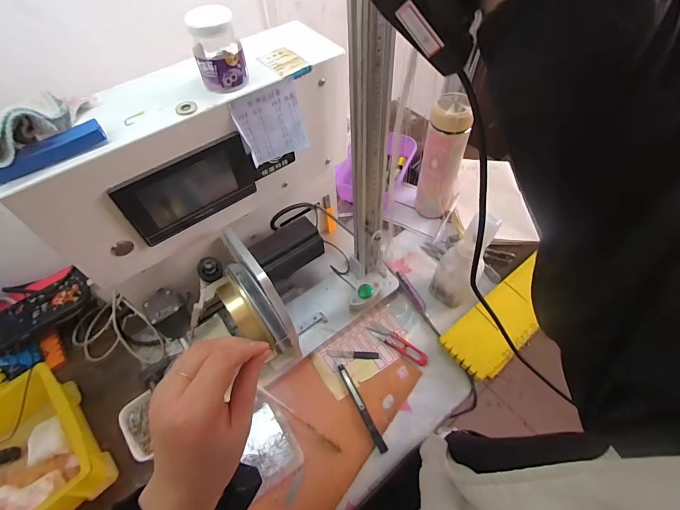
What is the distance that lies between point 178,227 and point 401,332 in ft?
1.17

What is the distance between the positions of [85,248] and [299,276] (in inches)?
12.15

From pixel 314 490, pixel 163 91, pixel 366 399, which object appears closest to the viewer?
pixel 163 91

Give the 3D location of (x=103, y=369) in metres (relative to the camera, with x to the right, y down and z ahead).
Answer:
(-0.369, 0.179, 0.567)

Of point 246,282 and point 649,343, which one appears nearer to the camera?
point 649,343

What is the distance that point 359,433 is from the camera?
0.49m

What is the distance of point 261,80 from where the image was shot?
37.0 cm

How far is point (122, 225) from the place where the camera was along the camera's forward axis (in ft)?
1.21

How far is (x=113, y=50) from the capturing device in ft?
1.70

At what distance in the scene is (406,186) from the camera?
2.433 ft

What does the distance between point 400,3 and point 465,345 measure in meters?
0.45

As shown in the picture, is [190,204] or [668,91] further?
[190,204]

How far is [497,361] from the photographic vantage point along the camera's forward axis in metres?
0.51

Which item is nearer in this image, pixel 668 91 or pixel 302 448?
pixel 668 91

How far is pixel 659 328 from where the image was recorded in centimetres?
16.7

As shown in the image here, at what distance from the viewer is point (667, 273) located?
0.551 feet

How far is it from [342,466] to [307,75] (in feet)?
1.54

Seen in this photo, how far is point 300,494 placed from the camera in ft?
1.48

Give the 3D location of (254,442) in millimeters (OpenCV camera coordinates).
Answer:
(-114, 251, 485)

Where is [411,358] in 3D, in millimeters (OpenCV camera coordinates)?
(108, 155, 542)

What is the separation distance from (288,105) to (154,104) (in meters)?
0.13

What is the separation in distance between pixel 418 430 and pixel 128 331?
0.47 m

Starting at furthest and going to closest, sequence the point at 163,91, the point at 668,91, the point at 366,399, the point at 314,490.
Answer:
the point at 366,399, the point at 314,490, the point at 163,91, the point at 668,91
